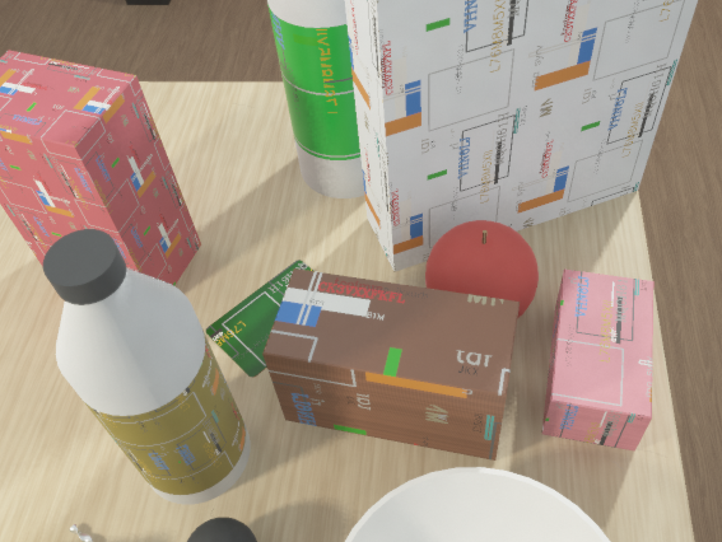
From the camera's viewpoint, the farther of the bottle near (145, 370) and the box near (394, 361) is the box.
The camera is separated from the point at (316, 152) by 54.0 centimetres.
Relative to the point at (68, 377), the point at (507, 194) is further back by 17.0 centimetres.
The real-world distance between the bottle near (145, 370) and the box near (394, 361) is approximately 12.7 centimetres.
